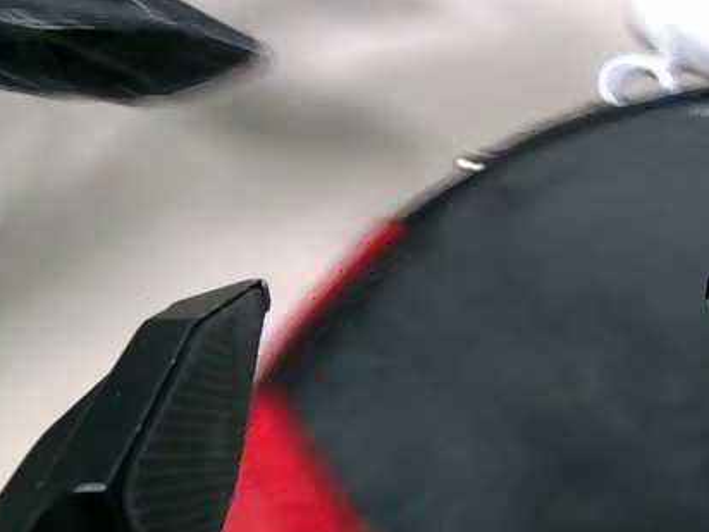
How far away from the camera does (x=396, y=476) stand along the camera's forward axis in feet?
0.52

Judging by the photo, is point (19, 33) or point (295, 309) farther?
point (295, 309)

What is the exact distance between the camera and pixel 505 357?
0.17 metres

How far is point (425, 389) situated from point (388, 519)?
3.2 cm

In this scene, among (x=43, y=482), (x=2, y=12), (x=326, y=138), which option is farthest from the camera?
(x=326, y=138)

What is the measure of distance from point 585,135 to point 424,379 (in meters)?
0.09

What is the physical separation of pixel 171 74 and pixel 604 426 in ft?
0.38

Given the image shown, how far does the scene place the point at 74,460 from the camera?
0.208 ft

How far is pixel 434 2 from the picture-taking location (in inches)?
10.93

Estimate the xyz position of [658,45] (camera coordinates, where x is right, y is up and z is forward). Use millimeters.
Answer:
(103, 75, 219)

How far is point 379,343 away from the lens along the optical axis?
0.18m

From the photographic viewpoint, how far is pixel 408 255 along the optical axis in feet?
0.63

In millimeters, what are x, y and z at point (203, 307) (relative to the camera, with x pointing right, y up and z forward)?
(-19, -5, 87)

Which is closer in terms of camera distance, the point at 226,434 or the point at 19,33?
the point at 226,434

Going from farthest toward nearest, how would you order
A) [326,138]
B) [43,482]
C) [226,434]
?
[326,138] → [226,434] → [43,482]

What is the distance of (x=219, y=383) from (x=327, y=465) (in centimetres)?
8.8

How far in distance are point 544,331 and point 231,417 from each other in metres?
0.10

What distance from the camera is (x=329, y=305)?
0.635ft

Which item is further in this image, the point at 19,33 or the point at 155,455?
the point at 19,33

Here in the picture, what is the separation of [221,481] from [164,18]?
7.8 centimetres

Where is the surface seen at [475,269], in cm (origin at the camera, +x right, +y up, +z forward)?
(3.3, -0.1, 18.3)

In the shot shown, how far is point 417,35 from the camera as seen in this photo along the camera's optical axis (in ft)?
0.88

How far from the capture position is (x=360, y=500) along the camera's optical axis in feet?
0.52
